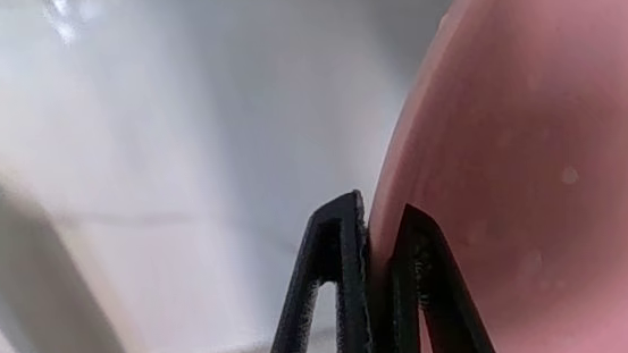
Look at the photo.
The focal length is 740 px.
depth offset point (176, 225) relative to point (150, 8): 60mm.
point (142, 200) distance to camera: 419mm.
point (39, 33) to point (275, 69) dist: 119mm.
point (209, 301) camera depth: 458mm.
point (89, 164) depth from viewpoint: 402mm.
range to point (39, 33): 365mm.
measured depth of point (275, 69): 397mm.
